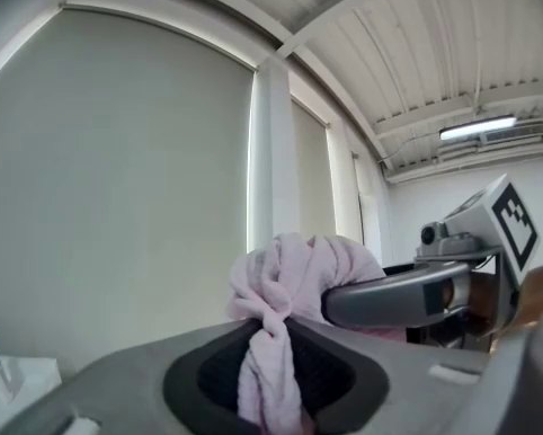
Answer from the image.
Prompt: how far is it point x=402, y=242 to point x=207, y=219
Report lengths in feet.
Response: around 12.1 ft

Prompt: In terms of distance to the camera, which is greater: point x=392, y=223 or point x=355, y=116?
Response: point x=392, y=223

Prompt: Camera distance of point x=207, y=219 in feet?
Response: around 2.4 ft

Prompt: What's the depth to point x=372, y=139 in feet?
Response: around 7.1 ft

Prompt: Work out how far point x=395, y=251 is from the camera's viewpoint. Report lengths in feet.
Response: around 9.1 ft

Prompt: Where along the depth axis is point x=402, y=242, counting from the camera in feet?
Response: around 9.6 ft

